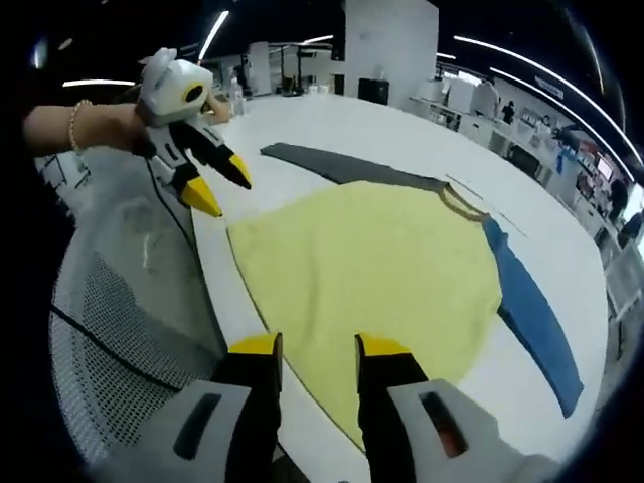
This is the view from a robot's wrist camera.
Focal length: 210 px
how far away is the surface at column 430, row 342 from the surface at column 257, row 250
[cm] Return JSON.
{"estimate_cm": 25.2}
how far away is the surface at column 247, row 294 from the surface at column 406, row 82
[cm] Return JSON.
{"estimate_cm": 317.5}
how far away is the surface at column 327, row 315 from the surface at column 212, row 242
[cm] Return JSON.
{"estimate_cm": 21.0}
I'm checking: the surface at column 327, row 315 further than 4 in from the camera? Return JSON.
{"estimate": true}
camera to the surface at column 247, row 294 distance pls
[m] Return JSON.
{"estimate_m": 0.245}
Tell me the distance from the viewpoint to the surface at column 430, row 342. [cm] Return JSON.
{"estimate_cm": 19.2}
